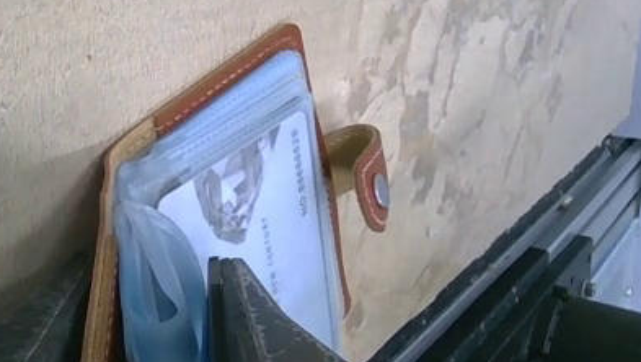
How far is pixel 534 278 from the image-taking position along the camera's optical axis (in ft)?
1.449

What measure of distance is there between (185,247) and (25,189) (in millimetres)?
37

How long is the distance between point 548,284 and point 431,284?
0.153 m

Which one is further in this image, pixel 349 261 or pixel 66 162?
pixel 349 261

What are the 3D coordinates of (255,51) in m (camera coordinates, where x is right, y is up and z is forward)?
(-0.017, 0.033, 0.179)

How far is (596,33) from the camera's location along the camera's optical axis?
48.2 cm

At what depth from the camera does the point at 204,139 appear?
6.34 inches

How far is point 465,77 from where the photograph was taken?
1.013 feet

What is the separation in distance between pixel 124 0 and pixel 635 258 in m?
0.663

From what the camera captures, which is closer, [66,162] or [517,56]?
[66,162]

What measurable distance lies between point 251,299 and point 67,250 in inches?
1.95

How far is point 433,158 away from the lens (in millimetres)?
295

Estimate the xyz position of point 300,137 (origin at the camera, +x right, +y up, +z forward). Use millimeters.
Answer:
(-6, 12, 190)

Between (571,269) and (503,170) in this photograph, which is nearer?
(503,170)

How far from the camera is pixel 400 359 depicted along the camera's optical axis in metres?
0.301

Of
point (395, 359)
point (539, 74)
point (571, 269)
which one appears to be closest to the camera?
point (395, 359)

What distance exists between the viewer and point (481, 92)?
32.7cm

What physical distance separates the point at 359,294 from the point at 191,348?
130 mm

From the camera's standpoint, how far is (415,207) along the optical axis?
289 mm

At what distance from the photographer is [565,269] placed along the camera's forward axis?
18.44 inches

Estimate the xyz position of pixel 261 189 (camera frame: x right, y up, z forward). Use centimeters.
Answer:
(-1.5, -0.2, 17.8)

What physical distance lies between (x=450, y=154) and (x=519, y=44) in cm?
8.4

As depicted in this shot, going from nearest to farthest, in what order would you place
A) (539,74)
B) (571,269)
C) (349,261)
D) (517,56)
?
(349,261)
(517,56)
(539,74)
(571,269)
